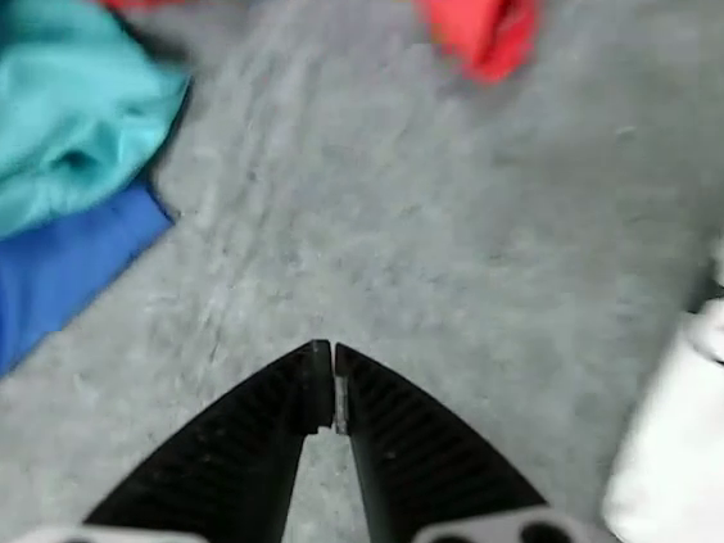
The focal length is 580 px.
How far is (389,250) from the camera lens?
203 mm

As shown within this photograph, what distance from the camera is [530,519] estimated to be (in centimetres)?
7.8

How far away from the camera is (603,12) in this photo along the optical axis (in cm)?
18.3

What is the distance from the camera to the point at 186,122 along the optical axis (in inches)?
7.50

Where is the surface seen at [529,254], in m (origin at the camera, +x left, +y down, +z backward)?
(-0.058, -0.006, -0.205)

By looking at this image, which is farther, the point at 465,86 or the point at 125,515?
the point at 465,86

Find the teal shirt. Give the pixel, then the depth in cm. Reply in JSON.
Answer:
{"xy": [55, 103], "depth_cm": 17.6}

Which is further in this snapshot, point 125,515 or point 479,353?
point 479,353

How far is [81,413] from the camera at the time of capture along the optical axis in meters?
0.220

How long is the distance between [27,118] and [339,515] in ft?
0.586

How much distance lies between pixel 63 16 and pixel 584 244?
18.4cm

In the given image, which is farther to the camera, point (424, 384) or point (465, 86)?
point (424, 384)

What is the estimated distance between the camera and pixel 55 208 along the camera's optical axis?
184mm

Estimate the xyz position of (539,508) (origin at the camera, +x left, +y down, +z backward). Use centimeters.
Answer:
(-2.4, 3.2, -8.0)

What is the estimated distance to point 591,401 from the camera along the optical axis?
22.1 cm

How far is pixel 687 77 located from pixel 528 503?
16.3 centimetres

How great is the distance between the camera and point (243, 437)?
96 mm

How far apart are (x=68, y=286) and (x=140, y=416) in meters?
0.056
